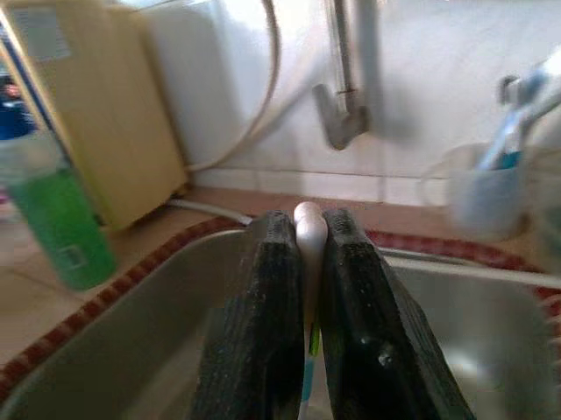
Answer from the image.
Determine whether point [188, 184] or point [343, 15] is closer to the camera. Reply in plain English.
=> Point [343, 15], it seems.
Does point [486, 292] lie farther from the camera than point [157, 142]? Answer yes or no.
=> No.
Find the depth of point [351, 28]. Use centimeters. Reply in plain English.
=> The depth is 36.4 cm.
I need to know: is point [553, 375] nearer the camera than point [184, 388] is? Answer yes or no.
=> Yes.
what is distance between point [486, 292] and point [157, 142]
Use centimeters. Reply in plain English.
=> 44.3 cm or so.
